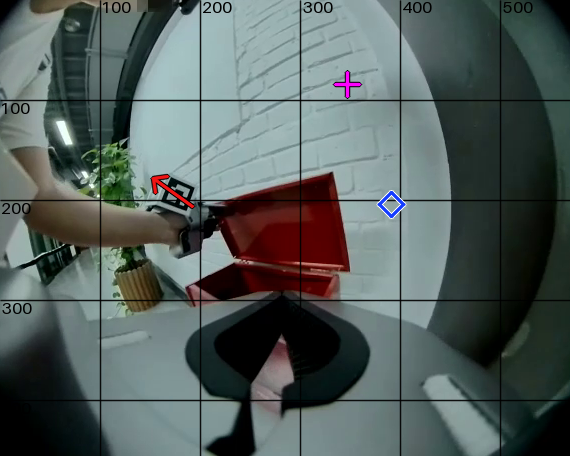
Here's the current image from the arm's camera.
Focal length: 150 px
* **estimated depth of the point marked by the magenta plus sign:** 0.218 meters
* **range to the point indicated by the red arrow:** 0.964 meters
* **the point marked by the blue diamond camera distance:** 0.250 meters
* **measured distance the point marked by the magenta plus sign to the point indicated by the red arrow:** 1.423 meters
